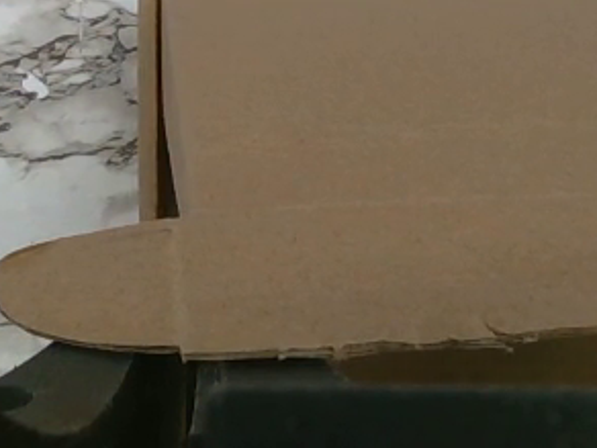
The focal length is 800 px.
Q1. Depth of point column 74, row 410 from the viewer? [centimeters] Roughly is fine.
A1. 7 cm.

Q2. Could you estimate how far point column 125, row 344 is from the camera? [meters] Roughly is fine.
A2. 0.09 m.

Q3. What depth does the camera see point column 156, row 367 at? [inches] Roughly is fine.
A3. 3 in.

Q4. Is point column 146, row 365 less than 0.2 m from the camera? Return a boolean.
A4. True

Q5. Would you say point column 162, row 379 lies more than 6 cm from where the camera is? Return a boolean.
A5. True

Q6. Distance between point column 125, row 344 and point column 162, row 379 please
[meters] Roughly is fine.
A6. 0.01 m.

